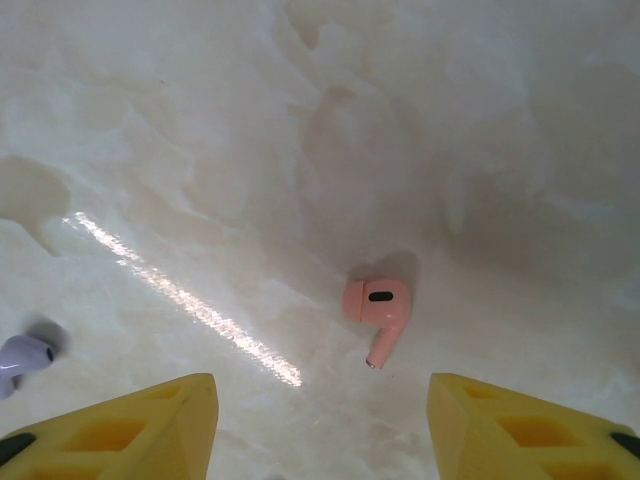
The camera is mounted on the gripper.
<question>To nudge the purple bud with the gripper, which way should the gripper head, left or right, from the camera's view?</question>
<answer>left</answer>
<question>Supposing the image were spun a quarter turn twice, would the mate lie to the left or right of the purple bud?</question>
<answer>left</answer>
